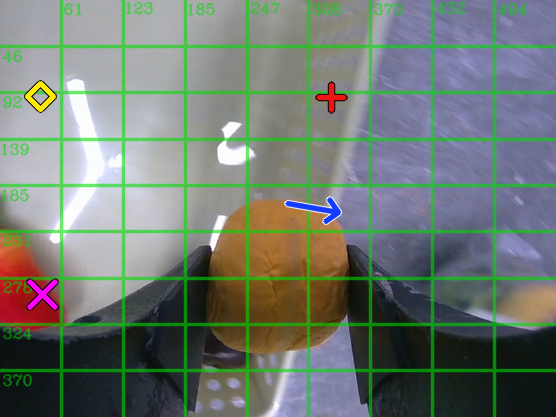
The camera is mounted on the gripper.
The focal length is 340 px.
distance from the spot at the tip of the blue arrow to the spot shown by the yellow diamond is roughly 22.2 centimeters
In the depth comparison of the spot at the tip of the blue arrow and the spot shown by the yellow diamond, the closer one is the spot shown by the yellow diamond.
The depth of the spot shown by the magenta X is 19.7 centimeters.
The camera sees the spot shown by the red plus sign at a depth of 19.5 centimeters.
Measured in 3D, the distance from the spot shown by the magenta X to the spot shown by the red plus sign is 20.5 centimeters.
